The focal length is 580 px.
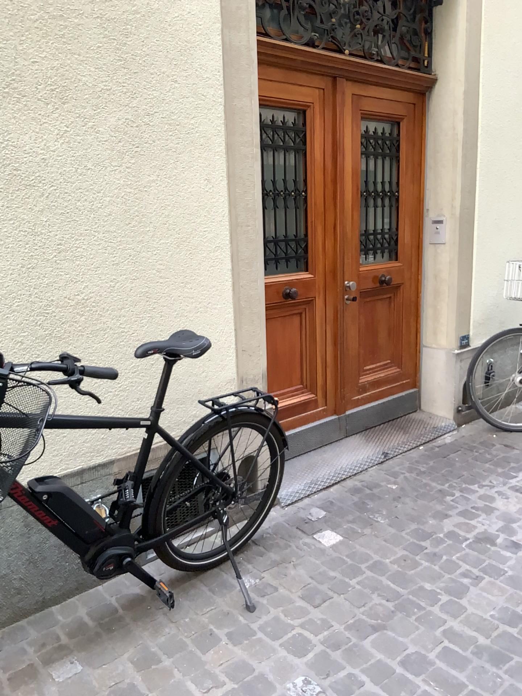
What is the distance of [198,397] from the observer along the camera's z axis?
2.57 m

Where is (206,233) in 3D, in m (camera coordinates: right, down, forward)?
(-0.24, -0.48, 2.48)

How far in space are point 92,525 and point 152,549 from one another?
0.37 metres

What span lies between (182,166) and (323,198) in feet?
3.75

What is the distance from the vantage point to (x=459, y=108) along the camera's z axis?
3580 millimetres

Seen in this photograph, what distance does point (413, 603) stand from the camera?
7.19ft

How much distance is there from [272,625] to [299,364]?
1.62 metres

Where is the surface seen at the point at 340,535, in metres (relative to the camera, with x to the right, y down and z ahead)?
(0.35, 0.86, 2.65)

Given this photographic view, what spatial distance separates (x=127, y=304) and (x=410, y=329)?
232 cm

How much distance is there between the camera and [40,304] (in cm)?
205

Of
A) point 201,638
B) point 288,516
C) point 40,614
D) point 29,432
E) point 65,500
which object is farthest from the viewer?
point 288,516

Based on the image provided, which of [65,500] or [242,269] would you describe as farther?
[242,269]

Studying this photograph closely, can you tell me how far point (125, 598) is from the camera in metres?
2.24

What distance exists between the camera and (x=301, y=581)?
7.64ft

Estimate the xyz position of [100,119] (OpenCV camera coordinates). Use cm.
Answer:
(-58, -82, 210)

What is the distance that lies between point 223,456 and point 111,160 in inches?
51.8

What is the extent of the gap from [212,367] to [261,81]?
1464 millimetres

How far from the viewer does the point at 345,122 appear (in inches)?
130

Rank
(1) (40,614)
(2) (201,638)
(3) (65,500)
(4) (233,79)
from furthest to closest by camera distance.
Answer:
(4) (233,79)
(1) (40,614)
(2) (201,638)
(3) (65,500)

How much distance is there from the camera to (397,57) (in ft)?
11.4

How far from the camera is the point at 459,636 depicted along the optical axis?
203cm

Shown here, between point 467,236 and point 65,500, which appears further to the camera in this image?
point 467,236

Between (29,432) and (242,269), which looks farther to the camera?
(242,269)
